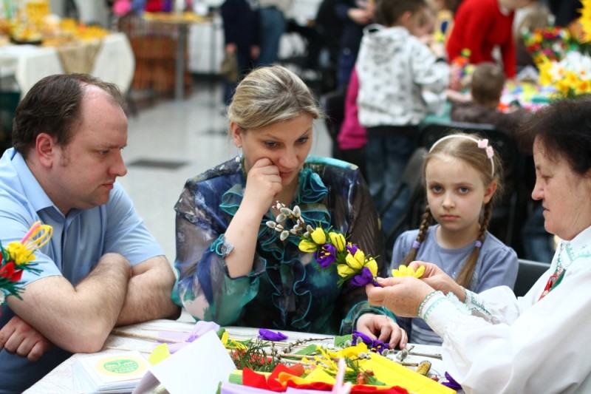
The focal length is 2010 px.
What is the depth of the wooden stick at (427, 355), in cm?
352.4
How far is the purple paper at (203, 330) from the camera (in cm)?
354.6
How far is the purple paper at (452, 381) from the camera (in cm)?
337.8
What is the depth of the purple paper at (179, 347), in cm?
347.0
